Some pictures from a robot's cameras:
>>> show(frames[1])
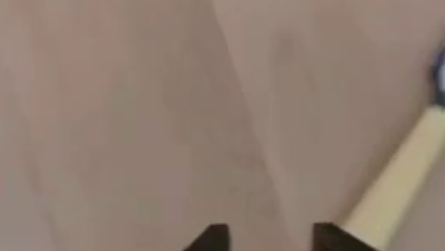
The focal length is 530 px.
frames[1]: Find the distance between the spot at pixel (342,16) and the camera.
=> About 18.6 centimetres
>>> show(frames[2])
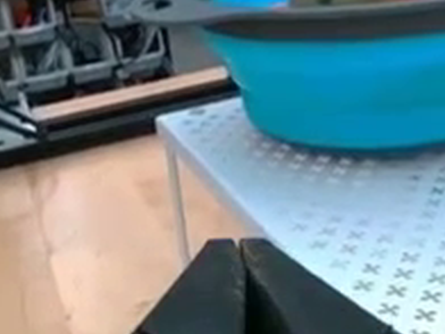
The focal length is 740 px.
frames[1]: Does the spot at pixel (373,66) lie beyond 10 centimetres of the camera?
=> Yes
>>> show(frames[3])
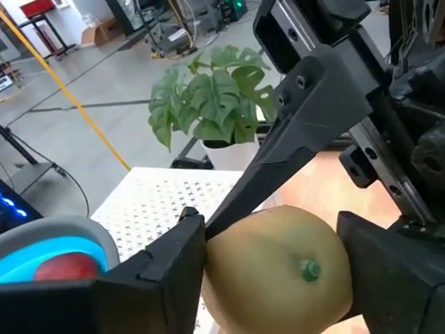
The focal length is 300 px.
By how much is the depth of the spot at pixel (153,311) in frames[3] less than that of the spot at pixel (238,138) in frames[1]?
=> 14.7 centimetres
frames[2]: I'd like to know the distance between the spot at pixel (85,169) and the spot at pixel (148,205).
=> About 12.0 centimetres
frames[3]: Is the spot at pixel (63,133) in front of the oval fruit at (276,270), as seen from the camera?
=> No
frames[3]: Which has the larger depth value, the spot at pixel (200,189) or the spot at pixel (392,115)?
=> The spot at pixel (200,189)
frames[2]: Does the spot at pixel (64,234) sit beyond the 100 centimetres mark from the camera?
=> No
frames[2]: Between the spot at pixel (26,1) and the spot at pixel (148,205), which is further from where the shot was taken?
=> The spot at pixel (26,1)
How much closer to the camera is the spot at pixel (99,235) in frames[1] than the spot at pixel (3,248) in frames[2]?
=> 36.7 centimetres
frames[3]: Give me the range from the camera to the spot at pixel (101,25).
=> About 603.0 centimetres
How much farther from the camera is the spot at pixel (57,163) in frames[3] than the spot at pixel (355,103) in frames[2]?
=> 269.5 centimetres
